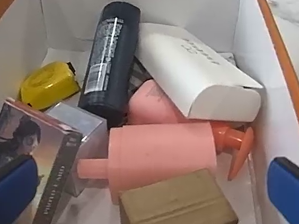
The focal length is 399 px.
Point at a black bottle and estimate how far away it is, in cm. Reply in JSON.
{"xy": [109, 62], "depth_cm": 32.2}
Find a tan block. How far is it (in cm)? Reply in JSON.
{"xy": [178, 211], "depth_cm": 20.7}
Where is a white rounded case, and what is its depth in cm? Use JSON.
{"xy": [196, 75], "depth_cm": 27.8}
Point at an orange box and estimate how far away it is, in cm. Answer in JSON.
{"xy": [287, 75], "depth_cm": 22.7}
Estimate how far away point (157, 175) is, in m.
0.245
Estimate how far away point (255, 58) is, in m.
0.317
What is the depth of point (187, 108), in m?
0.267
